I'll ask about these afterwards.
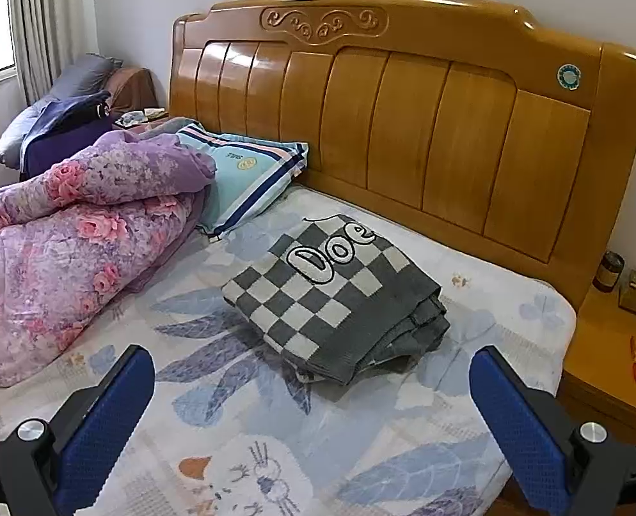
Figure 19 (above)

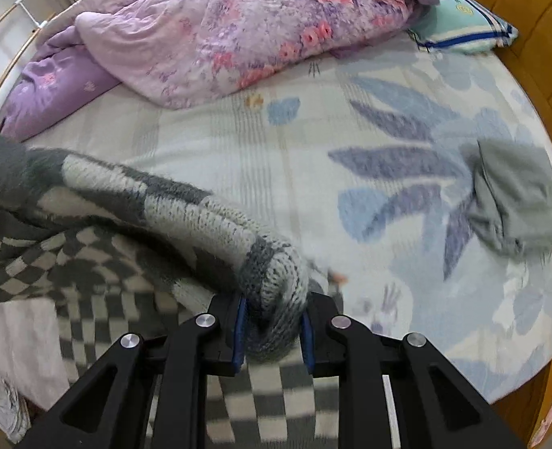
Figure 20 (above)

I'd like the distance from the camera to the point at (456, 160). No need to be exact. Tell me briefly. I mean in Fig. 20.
It's roughly 36 centimeters from the lens.

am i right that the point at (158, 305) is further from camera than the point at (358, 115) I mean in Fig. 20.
No

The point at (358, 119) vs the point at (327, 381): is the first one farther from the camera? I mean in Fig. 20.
Yes

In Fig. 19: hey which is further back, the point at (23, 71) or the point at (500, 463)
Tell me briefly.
Farther: the point at (23, 71)

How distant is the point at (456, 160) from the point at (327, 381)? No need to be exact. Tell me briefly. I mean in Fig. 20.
Approximately 42 centimeters.

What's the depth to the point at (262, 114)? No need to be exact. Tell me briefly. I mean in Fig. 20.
Depth: 41 centimeters.

